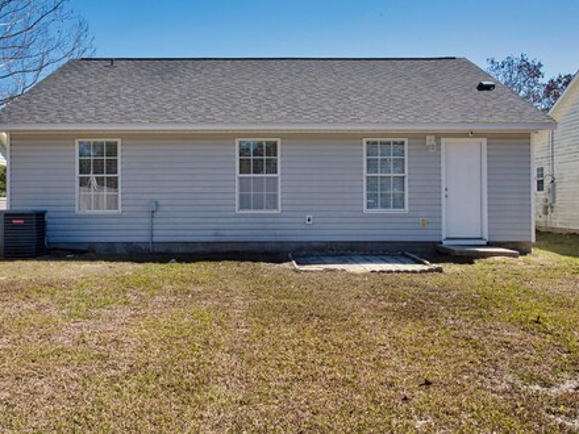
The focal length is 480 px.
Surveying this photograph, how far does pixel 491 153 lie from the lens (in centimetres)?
996

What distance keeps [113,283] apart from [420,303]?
405cm

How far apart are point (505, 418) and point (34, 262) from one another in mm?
8128

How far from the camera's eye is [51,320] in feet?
15.4

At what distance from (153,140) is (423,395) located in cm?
805

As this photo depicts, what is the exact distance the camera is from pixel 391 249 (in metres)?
9.95

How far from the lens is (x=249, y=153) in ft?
32.6

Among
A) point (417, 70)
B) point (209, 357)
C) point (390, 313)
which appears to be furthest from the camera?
point (417, 70)

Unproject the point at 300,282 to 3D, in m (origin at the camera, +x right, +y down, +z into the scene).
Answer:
(0.15, 0.92, 6.84)

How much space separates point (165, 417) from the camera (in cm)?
270

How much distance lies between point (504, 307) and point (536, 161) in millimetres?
13732

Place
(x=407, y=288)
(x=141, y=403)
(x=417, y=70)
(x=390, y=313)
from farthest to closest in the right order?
(x=417, y=70), (x=407, y=288), (x=390, y=313), (x=141, y=403)

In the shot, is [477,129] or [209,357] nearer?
[209,357]

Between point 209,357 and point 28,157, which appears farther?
point 28,157

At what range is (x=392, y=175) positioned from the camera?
9977 millimetres

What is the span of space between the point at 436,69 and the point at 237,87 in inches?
210

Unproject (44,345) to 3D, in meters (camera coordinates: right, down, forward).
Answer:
(-2.04, 1.06, 3.92)

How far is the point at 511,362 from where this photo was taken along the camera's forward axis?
3.73m

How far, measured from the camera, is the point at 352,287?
647 centimetres

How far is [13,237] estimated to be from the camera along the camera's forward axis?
8.95 m

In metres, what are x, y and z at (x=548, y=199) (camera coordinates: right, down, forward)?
(8.64, -0.60, 16.33)

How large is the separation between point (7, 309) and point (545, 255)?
377 inches
